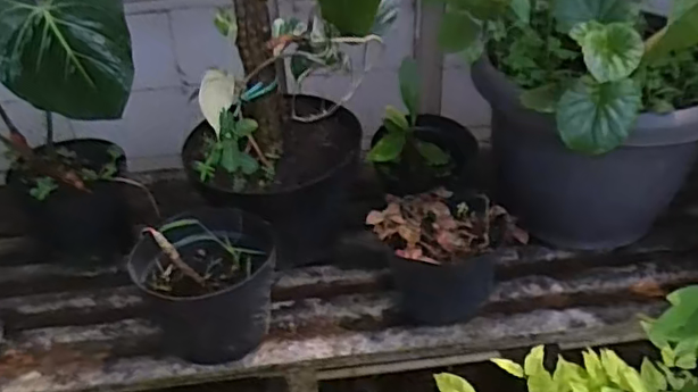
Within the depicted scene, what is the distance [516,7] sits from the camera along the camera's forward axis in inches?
33.49

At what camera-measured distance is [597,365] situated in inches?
30.78

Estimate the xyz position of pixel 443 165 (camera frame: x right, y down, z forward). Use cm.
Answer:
(15.8, -5.1, 109.2)

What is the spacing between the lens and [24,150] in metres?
1.036

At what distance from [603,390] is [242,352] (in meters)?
0.453

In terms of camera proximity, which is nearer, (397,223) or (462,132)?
(397,223)

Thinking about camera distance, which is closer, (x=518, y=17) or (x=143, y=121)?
(x=518, y=17)

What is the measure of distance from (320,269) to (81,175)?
401 mm

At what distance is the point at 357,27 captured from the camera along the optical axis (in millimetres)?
890

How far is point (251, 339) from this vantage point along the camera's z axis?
87.8 centimetres

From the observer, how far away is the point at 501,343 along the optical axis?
93.2cm

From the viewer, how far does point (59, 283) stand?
1082mm

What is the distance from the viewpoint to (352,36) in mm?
917

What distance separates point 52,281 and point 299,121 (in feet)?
1.594

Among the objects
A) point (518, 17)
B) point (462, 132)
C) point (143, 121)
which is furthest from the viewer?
point (143, 121)

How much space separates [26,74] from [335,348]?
21.04 inches

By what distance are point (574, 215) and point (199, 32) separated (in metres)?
1.078

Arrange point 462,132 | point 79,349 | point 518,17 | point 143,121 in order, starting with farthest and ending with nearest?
point 143,121, point 462,132, point 79,349, point 518,17

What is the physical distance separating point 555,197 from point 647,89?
21.7cm

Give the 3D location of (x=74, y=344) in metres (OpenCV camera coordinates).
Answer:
(-0.403, 0.219, 0.964)

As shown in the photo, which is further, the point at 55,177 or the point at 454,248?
the point at 55,177

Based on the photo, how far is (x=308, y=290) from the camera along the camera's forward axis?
1005mm

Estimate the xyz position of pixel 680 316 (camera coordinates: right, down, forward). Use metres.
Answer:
(0.333, 0.121, 0.661)
